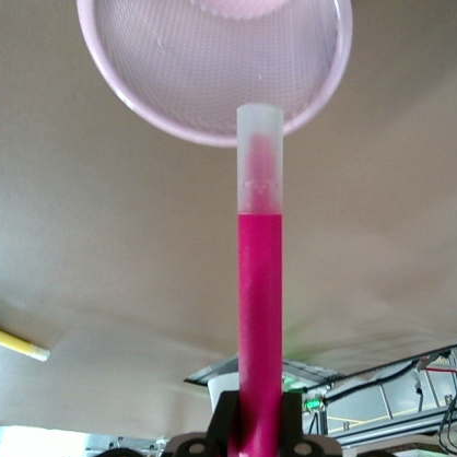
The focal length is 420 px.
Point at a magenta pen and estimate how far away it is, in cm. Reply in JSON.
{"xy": [260, 328], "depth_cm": 13.9}
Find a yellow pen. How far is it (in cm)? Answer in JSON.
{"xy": [4, 339], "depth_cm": 55.6}
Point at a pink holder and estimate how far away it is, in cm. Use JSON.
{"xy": [212, 66], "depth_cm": 18.9}
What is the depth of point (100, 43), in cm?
15.0
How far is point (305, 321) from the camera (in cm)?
56.0
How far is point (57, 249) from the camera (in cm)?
39.8
